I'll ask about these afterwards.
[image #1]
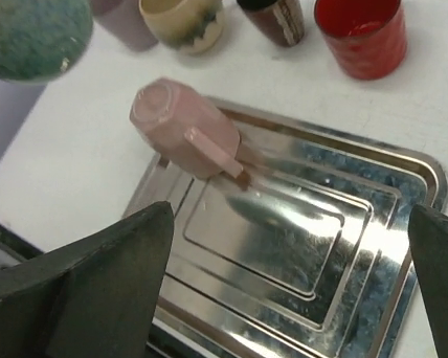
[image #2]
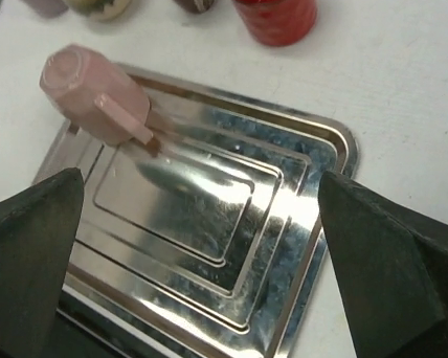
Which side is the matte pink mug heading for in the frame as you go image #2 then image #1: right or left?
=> right
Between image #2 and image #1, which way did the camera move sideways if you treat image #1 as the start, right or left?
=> right
